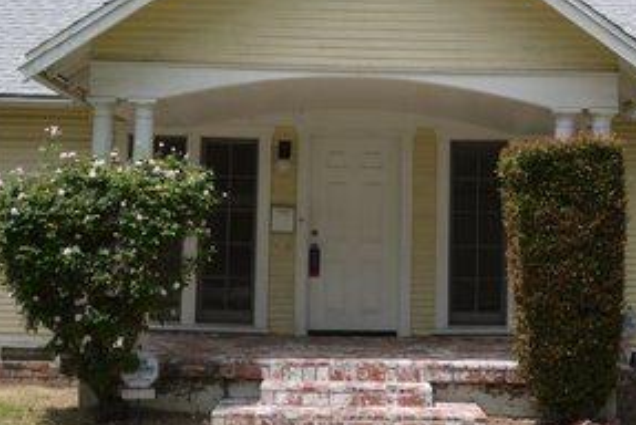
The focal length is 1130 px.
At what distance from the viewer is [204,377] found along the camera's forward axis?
10.3 m

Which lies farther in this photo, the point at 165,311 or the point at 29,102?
the point at 29,102

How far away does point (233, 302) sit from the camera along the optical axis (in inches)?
536

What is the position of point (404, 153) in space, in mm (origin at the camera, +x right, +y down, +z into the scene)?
(1025, -696, 13375)

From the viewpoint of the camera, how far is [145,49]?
1087cm

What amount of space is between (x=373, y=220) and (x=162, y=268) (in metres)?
4.13

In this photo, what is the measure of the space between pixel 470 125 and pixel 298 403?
4692 mm

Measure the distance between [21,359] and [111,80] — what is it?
3989 millimetres

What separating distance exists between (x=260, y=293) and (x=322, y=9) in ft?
13.0

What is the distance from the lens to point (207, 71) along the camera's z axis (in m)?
10.8

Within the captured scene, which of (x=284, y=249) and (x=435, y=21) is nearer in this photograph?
(x=435, y=21)

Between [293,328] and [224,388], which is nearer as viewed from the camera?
[224,388]

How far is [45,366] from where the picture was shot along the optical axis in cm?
1177

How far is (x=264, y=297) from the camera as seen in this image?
44.2 feet

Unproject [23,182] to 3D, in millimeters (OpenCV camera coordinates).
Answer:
(-2517, -257, 9818)

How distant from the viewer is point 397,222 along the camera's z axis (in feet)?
44.0

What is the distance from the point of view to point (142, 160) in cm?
1020

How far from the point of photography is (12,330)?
1307 cm

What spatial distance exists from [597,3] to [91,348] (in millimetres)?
8874

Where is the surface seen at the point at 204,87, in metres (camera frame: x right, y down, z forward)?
(-1.07, -1.19, 10.84)

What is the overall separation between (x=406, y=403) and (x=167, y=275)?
238cm
